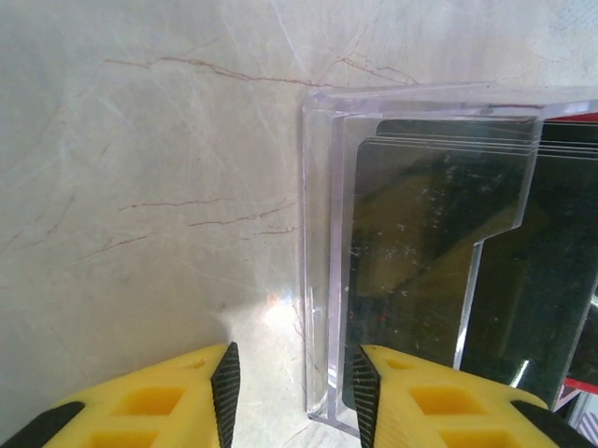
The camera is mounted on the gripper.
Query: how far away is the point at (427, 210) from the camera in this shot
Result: Approximately 7.8 centimetres.
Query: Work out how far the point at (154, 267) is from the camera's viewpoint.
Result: Roughly 7.5 centimetres from the viewpoint.
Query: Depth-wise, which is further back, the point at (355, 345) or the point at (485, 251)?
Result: The farther one is the point at (355, 345).
